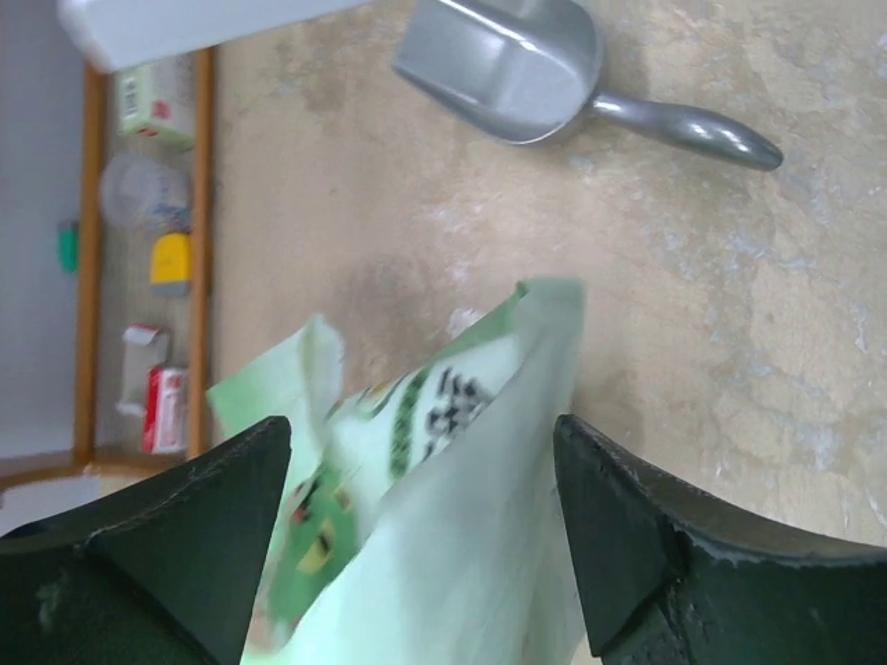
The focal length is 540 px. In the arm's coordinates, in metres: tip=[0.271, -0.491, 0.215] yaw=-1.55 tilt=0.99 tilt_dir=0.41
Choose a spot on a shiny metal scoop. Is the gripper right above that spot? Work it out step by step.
Shiny metal scoop: pixel (516, 65)
Spot straight below the gripper: (597, 395)
Gap right in the image ~ -0.044 m
Gap up in the image ~ 0.204 m
Image right, in the arm's axes = (cos(yaw), sin(yaw)) = (cos(-1.55), sin(-1.55)) = (0.021, -1.000)
Image up, in the arm's axes = (-sin(yaw), cos(yaw)) = (1.000, 0.021)
Move = gap right * image right + gap up * image up = -0.044 * (0.021, -1.000) + 0.204 * (1.000, 0.021) = (0.203, 0.048) m
Goal = tip + move = (0.271, -0.491) + (0.203, 0.048) = (0.474, -0.443) m
Distance to move = sqrt(0.203**2 + 0.048**2) = 0.209 m
Lined up (within 0.02 m)? 0.209 >= 0.02, so no
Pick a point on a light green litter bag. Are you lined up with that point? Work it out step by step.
Light green litter bag: pixel (460, 574)
Spot straight below the gripper: (597, 395)
Gap right in the image ~ 0.008 m, ignoring height (the point only appears left of the landing spot because of the viewpoint)
Gap up in the image ~ -0.040 m
Image right, in the arm's axes = (cos(yaw), sin(yaw)) = (cos(-1.55), sin(-1.55)) = (0.021, -1.000)
Image up, in the arm's axes = (-sin(yaw), cos(yaw)) = (1.000, 0.021)
Move = gap right * image right + gap up * image up = 0.008 * (0.021, -1.000) + (-0.040) * (1.000, 0.021) = (-0.040, -0.009) m
Goal = tip + move = (0.271, -0.491) + (-0.040, -0.009) = (0.231, -0.500) m
Distance to move = sqrt((-0.040)**2 + (-0.009)**2) = 0.041 m
Lined up (within 0.02 m)? 0.041 >= 0.02, so no
